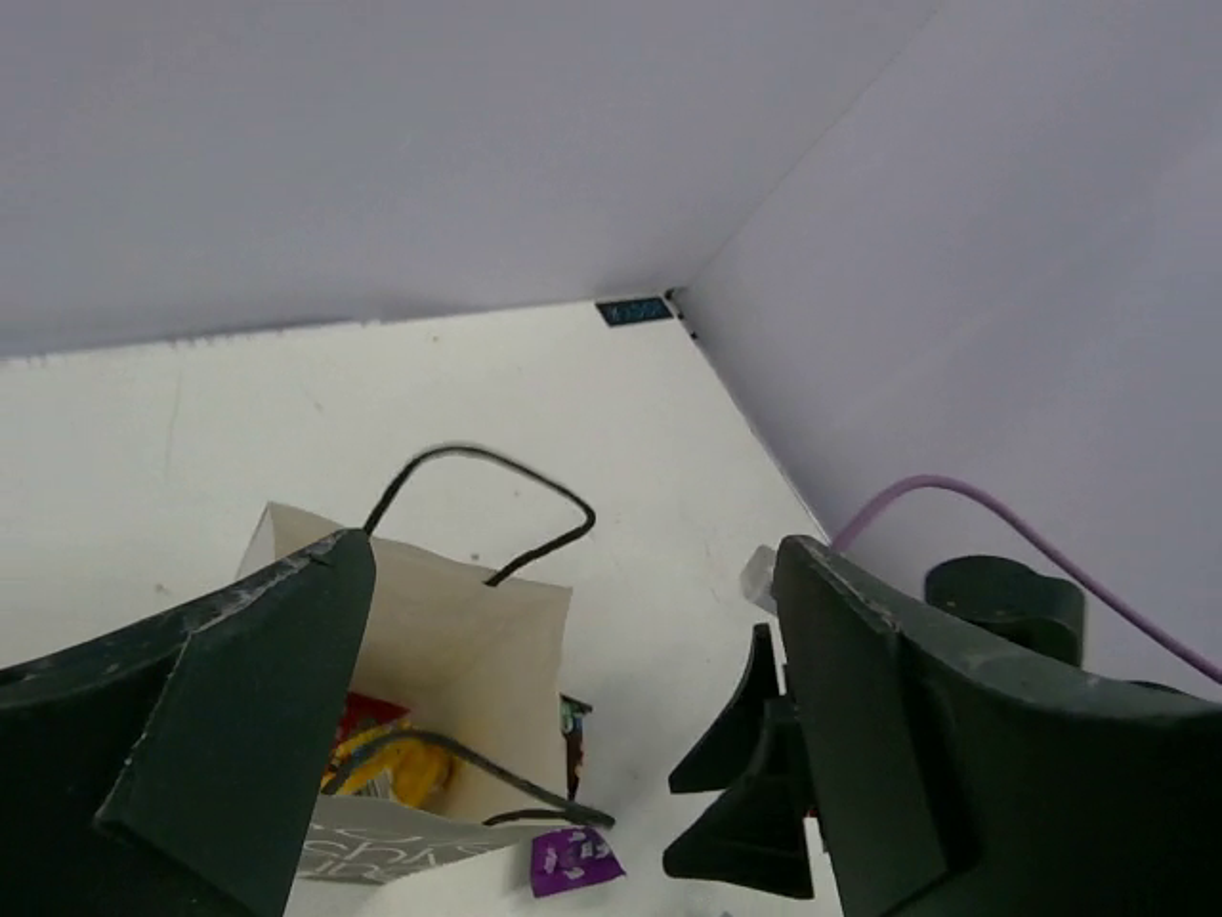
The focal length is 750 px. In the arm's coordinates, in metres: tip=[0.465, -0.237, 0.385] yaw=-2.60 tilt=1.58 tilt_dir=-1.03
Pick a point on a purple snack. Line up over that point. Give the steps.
Purple snack: pixel (569, 858)
Where the gripper would land: (242, 879)
Error right in the picture ~ 0.180 m
Error up in the picture ~ 0.026 m
Picture right, in the arm's axes = (cos(yaw), sin(yaw)) = (cos(-2.60), sin(-2.60)) = (-0.857, -0.516)
Picture up, in the arm's axes = (-sin(yaw), cos(yaw)) = (0.516, -0.857)
Move = error right * picture right + error up * picture up = 0.180 * (-0.857, -0.516) + 0.026 * (0.516, -0.857) = (-0.141, -0.115) m
New position = tip + move = (0.465, -0.237) + (-0.141, -0.115) = (0.324, -0.352) m
Length of the move = sqrt((-0.141)**2 + (-0.115)**2) = 0.182 m
Already lined up (within 0.02 m)? 0.182 >= 0.02, so no
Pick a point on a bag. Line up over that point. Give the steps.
Bag: pixel (461, 648)
Where the gripper would land: (242, 879)
Error right in the picture ~ 0.053 m
Error up in the picture ~ 0.082 m
Picture right, in the arm's axes = (cos(yaw), sin(yaw)) = (cos(-2.60), sin(-2.60)) = (-0.857, -0.516)
Picture up, in the arm's axes = (-sin(yaw), cos(yaw)) = (0.516, -0.857)
Move = error right * picture right + error up * picture up = 0.053 * (-0.857, -0.516) + 0.082 * (0.516, -0.857) = (-0.003, -0.098) m
New position = tip + move = (0.465, -0.237) + (-0.003, -0.098) = (0.462, -0.335) m
Length of the move = sqrt((-0.003)**2 + (-0.098)**2) = 0.098 m
Already lined up (within 0.02 m)? 0.098 >= 0.02, so no
